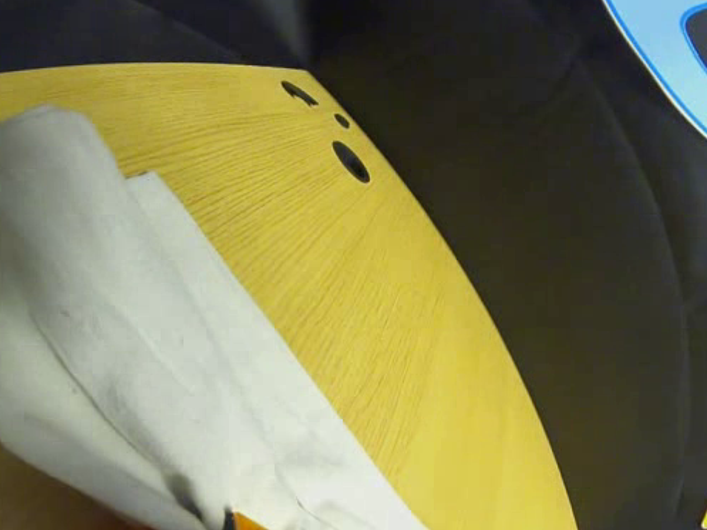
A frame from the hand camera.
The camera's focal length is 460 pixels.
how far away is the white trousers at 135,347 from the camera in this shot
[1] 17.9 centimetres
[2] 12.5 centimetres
[2] 12.5 centimetres

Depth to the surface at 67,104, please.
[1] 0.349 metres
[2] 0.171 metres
[2] 0.171 metres

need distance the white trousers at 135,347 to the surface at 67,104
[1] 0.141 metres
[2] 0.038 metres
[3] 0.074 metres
[1] 0.141 metres

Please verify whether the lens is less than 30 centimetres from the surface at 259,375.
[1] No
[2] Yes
[2] Yes

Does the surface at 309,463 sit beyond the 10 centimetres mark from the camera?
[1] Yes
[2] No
[1] Yes

